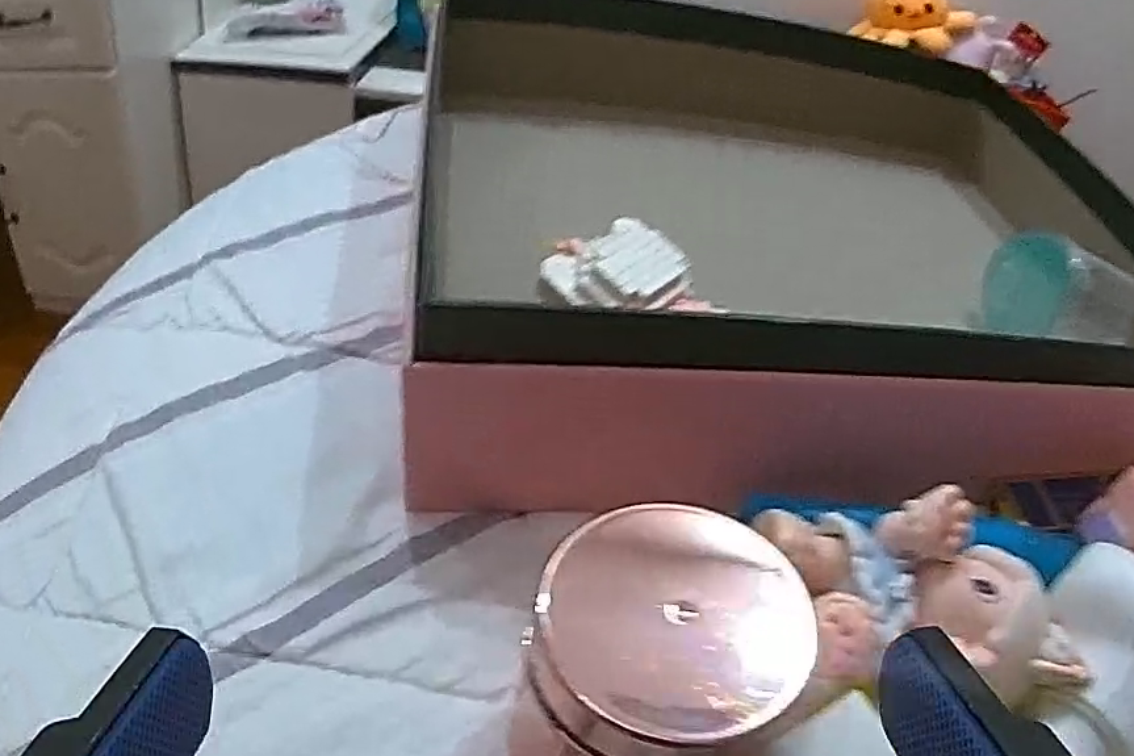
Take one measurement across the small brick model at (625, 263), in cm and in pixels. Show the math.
Real size: about 4.0 cm
Edges: (545, 259), (689, 267)
Apparent size = sqrt((689 - 545)^2 + (267 - 259)^2) = 144 px
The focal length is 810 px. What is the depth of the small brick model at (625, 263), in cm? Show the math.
Depth = focal length * real size / apparent size = 810 * 4.0 / 144 = 22.5 cm
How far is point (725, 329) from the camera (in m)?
0.16
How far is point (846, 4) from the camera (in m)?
1.22
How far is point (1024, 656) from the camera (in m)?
0.14
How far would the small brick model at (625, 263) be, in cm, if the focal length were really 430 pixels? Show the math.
Depth = focal length * real size / apparent size = 430 * 4.0 / 144 = 11.9 cm
